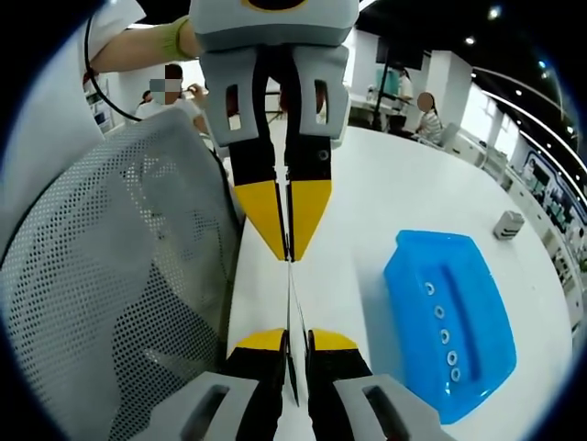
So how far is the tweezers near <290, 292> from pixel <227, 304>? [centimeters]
It's about 6.5 cm.

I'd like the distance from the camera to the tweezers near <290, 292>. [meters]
About 0.167 m from the camera.

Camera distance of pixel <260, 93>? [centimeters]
I'd estimate 8.0 cm.

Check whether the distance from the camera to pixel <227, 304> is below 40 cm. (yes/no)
Yes

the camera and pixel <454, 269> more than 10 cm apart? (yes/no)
Yes

